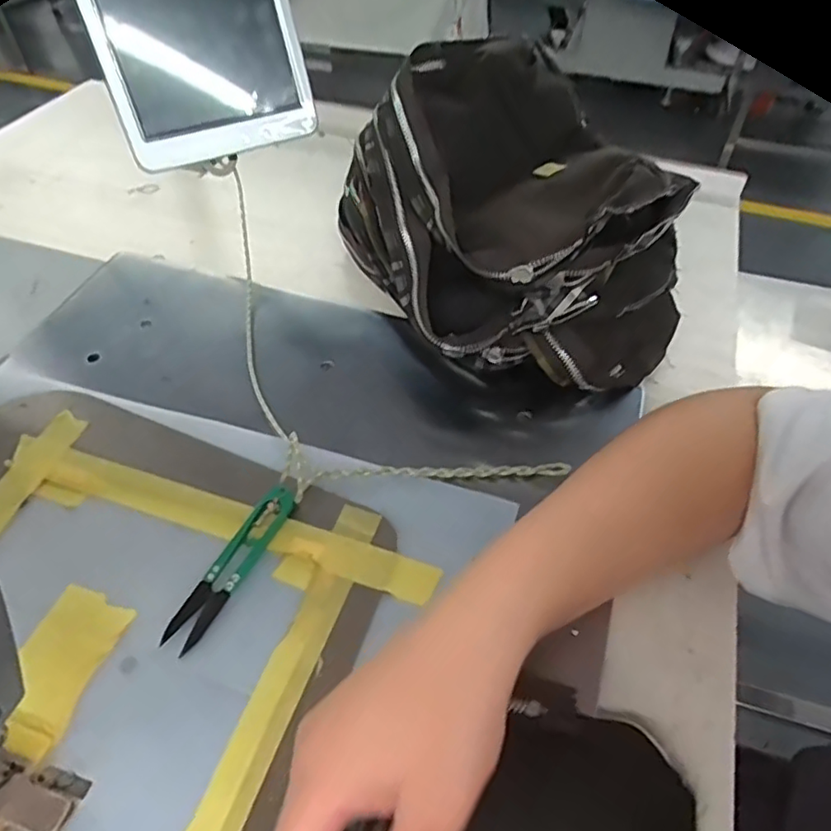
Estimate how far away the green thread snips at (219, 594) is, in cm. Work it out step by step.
Opposite edges: (281, 484), (161, 646)
Physical size ~ 11.5 cm
Apparent size = sqrt((281 - 161)**2 + (646 - 484)**2) = 202 px
Focal length ~ 640 px
Depth = focal length * physical size / apparent size = 640 * 11.5 / 202 = 36.4 cm
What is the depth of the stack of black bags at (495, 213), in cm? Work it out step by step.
Opposite edges: (342, 190), (697, 190)
Physical size ~ 26.7 cm
Apparent size = 697 - 342 = 355 px
Depth = focal length * physical size / apparent size = 640 * 26.7 / 355 = 48.1 cm
